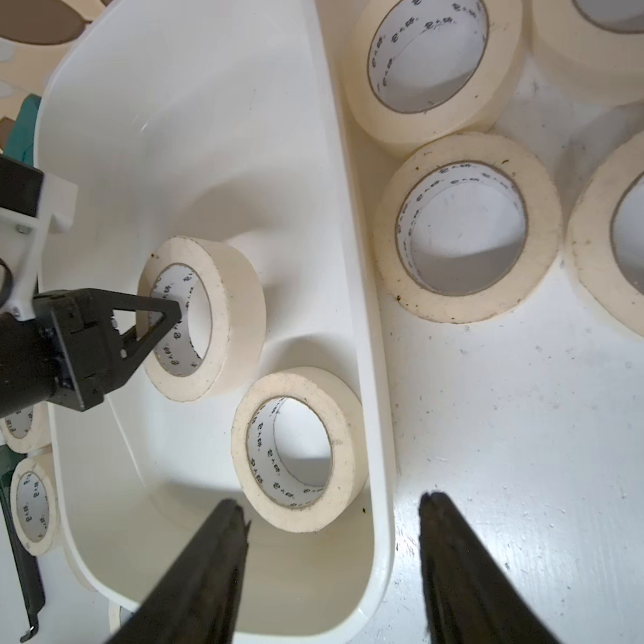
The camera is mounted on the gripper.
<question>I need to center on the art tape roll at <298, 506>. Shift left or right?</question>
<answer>Left.</answer>
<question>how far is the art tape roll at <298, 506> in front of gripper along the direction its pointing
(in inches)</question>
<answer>4.9 in.</answer>
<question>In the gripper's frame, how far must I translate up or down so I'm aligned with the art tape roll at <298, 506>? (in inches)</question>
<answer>6.3 in down.</answer>
